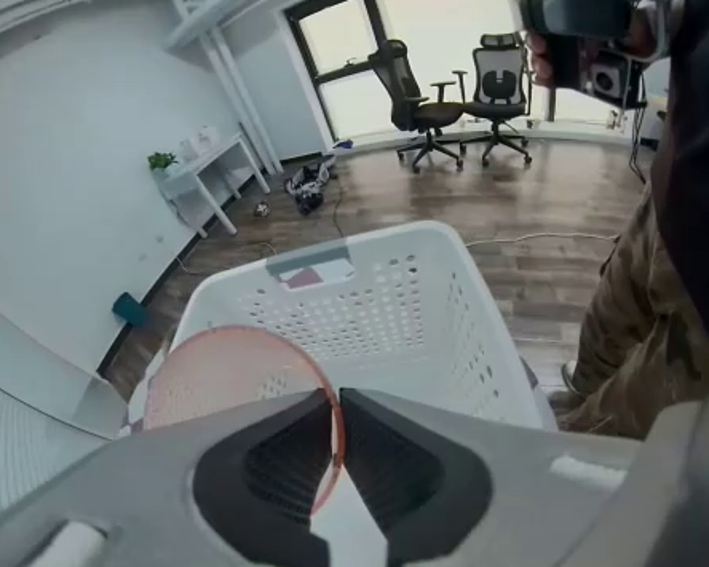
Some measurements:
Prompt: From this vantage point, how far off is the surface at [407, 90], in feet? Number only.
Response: 6.1

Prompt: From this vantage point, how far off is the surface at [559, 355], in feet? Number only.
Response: 2.9

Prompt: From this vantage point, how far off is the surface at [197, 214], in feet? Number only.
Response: 7.7

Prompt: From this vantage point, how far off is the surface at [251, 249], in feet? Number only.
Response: 6.5

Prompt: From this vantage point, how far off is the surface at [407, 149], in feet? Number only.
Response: 7.5

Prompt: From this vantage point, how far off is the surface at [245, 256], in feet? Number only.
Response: 6.5

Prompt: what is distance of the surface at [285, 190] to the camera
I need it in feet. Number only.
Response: 8.4

